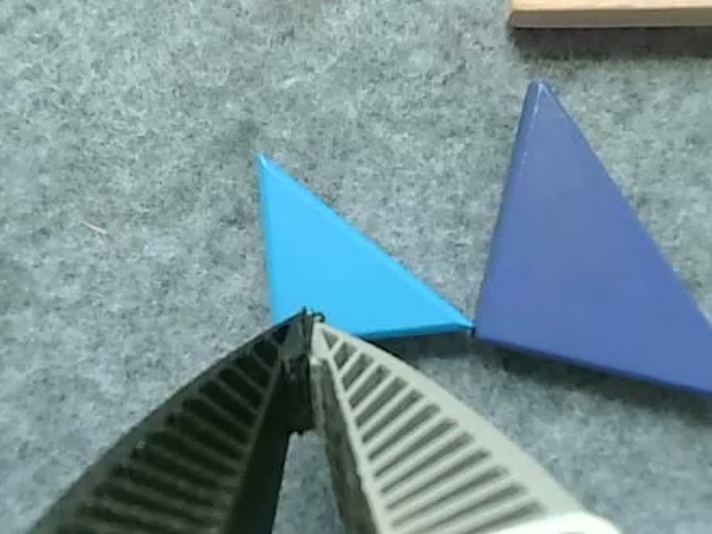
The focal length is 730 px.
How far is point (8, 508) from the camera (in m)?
0.136
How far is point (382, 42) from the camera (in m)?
0.137
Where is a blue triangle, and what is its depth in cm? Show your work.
Pixel: (581, 288)
Edges: (498, 342), (652, 240)
Apparent span = √((652 - 498)² + (342 - 240)²) = 185 px
Actual span ≈ 3.1 cm
Distance from the camera = focal length × actual span / apparent span = 730 × 3.1 / 185 = 12.2 cm
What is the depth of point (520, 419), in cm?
13.1
